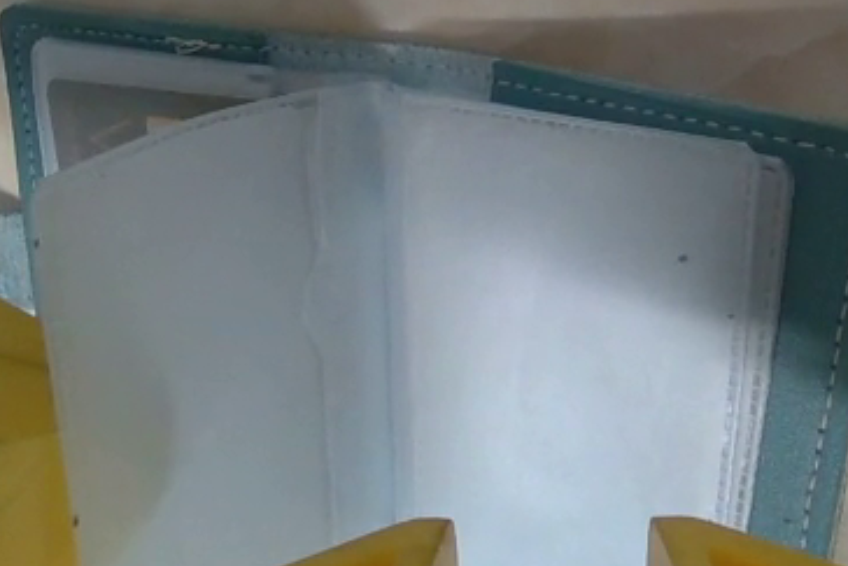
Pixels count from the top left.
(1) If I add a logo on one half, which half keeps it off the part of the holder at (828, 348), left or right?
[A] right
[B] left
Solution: B
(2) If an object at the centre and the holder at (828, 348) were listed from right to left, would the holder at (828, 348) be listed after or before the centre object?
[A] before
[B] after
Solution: A
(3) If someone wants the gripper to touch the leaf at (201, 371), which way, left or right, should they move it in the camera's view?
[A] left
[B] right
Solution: A
